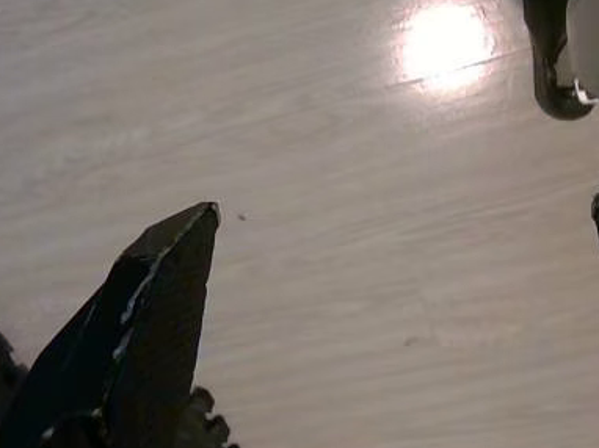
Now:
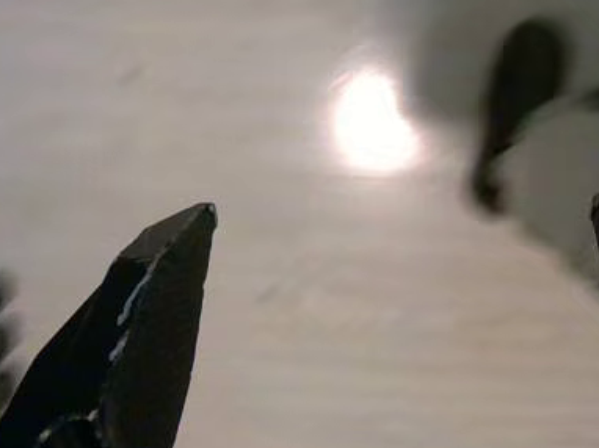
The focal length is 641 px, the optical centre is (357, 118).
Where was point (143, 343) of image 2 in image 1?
on the gripper
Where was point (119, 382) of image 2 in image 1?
on the gripper
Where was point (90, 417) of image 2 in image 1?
on the gripper
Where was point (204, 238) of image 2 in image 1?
on the gripper
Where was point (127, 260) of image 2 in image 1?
on the gripper
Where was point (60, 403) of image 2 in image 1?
on the gripper
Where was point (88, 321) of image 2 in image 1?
on the gripper
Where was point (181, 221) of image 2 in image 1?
on the gripper
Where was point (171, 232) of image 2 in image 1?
on the gripper
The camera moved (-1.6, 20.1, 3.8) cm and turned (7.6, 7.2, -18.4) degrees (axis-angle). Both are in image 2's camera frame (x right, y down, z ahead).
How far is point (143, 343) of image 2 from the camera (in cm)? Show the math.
Same point in image 1: it moves with the camera, so can't triangulate
Estimated depth: about 7.7 cm
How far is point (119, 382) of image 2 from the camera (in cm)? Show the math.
Same point in image 1: it moves with the camera, so can't triangulate
Estimated depth: about 7.1 cm
